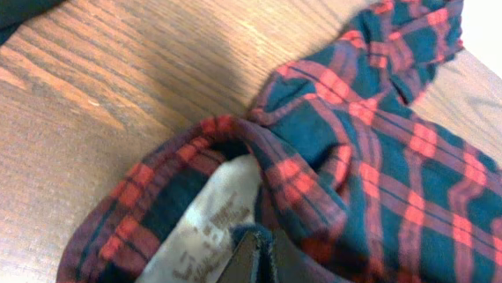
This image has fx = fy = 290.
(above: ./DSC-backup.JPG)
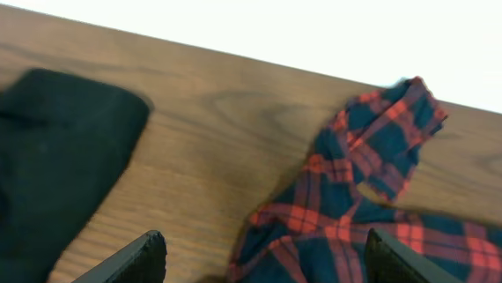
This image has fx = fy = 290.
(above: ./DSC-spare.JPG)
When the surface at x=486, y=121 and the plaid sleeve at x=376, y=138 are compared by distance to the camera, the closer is the plaid sleeve at x=376, y=138.
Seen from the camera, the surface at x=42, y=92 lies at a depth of 32.6cm.
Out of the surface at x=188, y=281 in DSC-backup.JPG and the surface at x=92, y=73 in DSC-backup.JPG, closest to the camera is the surface at x=188, y=281 in DSC-backup.JPG.
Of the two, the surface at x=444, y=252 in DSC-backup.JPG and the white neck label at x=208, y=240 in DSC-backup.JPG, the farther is the surface at x=444, y=252 in DSC-backup.JPG.
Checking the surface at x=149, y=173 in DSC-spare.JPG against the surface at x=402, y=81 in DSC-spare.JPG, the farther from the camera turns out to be the surface at x=402, y=81 in DSC-spare.JPG.
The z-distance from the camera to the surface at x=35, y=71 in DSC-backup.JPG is 18.3cm.
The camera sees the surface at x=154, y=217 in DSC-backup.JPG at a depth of 17.6cm.
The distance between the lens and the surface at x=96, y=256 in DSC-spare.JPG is 28.1cm.
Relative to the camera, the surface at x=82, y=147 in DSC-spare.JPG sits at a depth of 30.5cm.
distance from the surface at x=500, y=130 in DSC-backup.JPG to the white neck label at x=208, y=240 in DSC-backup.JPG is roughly 49.5cm
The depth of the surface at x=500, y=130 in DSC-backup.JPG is 43.0cm.
